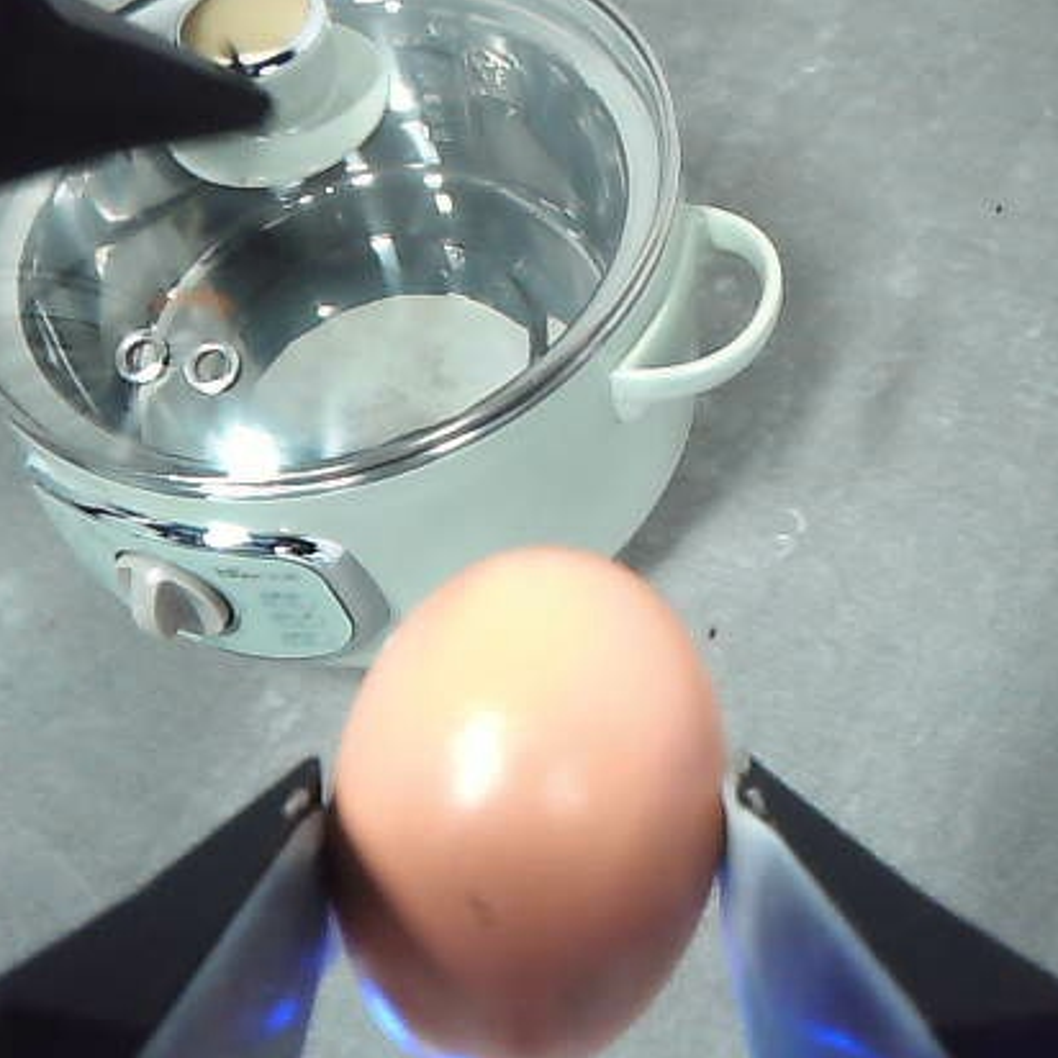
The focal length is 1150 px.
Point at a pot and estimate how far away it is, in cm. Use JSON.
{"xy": [535, 491], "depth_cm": 35.3}
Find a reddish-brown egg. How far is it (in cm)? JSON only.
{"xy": [530, 812], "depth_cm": 10.6}
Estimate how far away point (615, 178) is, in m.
0.389
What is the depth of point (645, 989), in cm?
11.3
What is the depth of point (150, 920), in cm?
9.1
